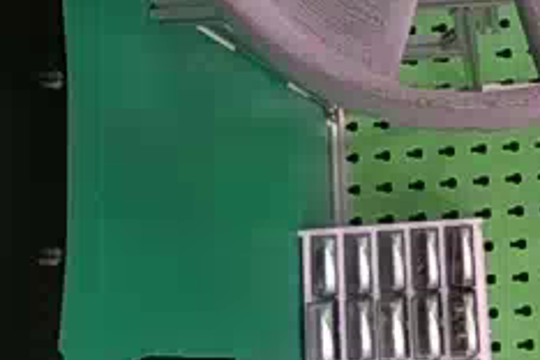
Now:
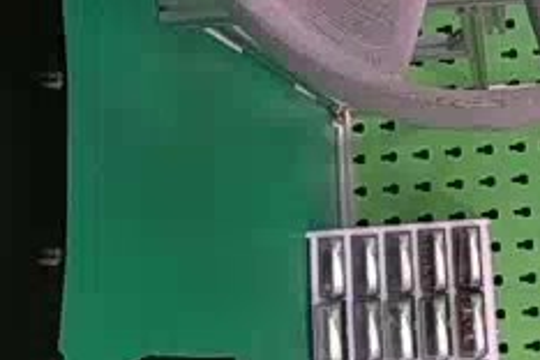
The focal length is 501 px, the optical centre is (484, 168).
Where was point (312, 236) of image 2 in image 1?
[305, 234]
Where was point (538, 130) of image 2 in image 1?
[531, 130]
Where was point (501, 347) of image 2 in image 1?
[494, 346]
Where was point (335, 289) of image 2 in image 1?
[328, 288]
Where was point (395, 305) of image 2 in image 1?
[388, 304]
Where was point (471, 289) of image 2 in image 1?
[464, 288]
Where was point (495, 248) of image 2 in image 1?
[487, 247]
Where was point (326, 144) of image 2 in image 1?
[320, 143]
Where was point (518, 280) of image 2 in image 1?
[510, 279]
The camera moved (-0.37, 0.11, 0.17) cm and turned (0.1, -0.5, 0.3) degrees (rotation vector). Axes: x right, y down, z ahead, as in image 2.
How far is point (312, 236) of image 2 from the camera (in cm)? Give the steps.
In image 1: (305, 234)
Lens distortion: small
Without the rotation = (305, 234) rotated by (-0.1, 0.5, -0.3) degrees = (310, 236)
Shift in x = 310 − 312 = -2 px, too small to triangulate
Depth by eye ≈ 62.1 cm
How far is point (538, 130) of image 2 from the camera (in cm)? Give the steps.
In image 1: (531, 130)
Lens distortion: small
Without the rotation = (531, 130) rotated by (-0.1, 0.5, -0.3) degrees = (535, 131)
Shift in x = 535 − 538 = -3 px, too small to triangulate
Depth by eye ≈ 77.5 cm
